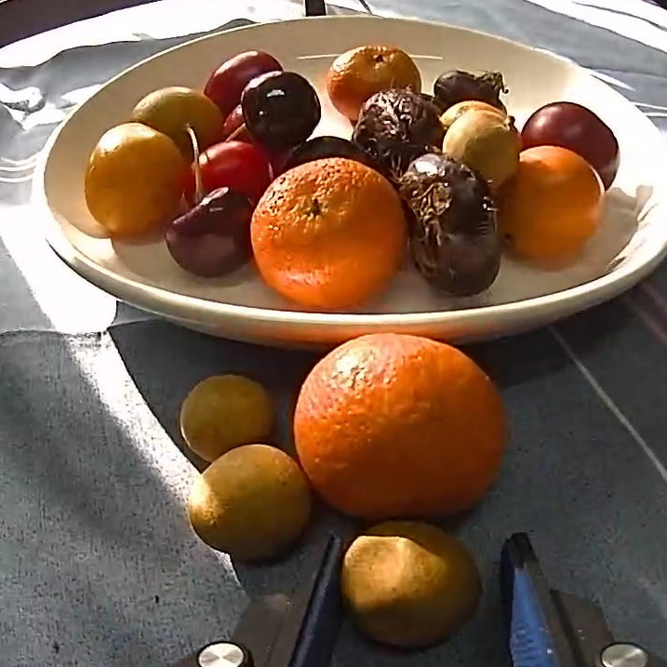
Would a robot that picked up the white plate near (640, 218) and carried it to the orange near (397, 423) need to move it farther from the camera or closer to the camera? Answer in JSON. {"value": "closer"}
which way does the white plate near (640, 218) move in the image to get to the orange near (397, 423), up or down? Answer in JSON. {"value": "down"}
To drag the orange near (397, 423) across to the dark wrinkled passion fruit near (449, 205), does it go up or down in the image? Answer in JSON. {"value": "up"}
Which way does the dark wrinkled passion fruit near (449, 205) need to move, left or right, to be horizontally centred in the photo? Answer in JSON. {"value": "left"}
